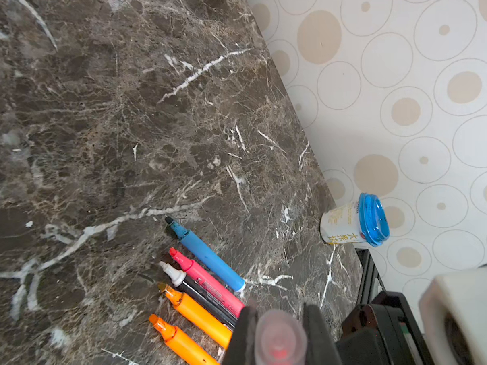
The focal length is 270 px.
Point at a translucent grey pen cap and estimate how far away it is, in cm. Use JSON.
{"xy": [280, 335], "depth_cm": 7.6}
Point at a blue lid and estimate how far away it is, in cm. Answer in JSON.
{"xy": [374, 224], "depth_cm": 48.3}
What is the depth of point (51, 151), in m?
0.215
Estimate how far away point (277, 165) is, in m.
0.487
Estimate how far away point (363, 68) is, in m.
0.603
